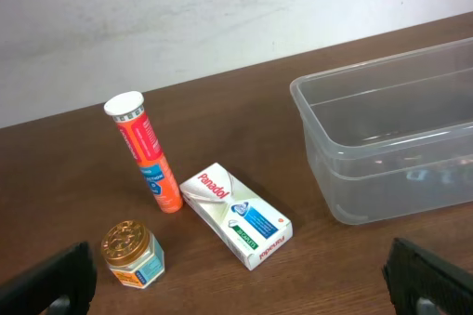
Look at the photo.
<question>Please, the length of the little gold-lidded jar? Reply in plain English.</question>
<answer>It comes to about 0.058 meters.</answer>
